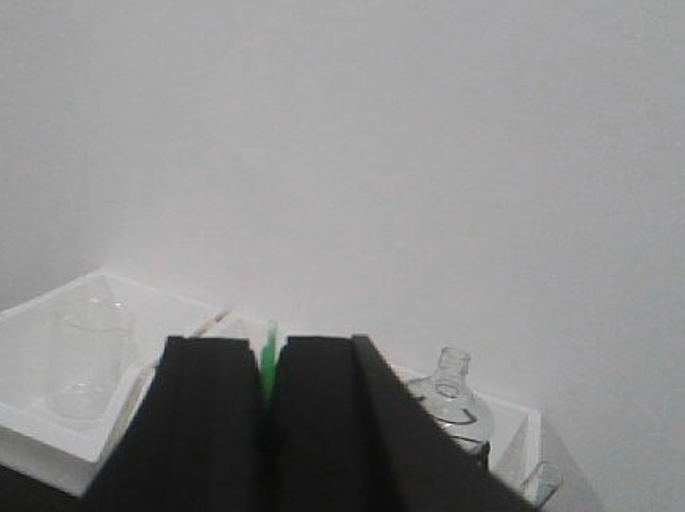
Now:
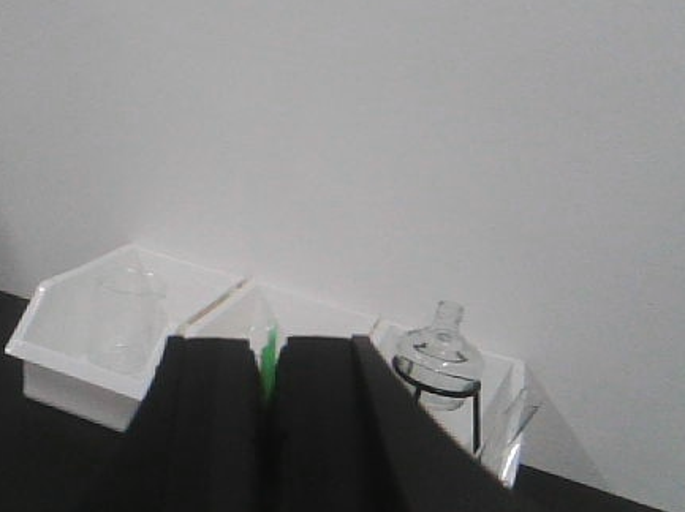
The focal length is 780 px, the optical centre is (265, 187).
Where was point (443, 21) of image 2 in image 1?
[449, 23]
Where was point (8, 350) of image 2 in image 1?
out of view
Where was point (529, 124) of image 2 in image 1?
[546, 141]
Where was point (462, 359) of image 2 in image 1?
[469, 418]
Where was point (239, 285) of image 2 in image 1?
[218, 319]
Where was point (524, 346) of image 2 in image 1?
[540, 395]
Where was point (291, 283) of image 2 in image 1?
[277, 317]
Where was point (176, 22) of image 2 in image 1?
[149, 24]
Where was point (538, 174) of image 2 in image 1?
[557, 199]
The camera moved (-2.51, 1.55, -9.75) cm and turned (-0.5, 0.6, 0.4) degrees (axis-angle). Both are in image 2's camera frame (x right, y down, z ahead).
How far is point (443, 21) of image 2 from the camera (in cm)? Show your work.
In image 1: (449, 23)
Lens distortion: small
Corrected for the turn = (449, 23) rotated by (0.5, -0.6, -0.4) degrees = (440, 15)
Shift in y = 15 − 21 = -6 px, too small to triangulate
Depth by eye ≈ 80.0 cm
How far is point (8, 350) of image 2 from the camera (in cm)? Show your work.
In image 1: out of view, so can't triangulate
Depth by eye ≈ 74.8 cm
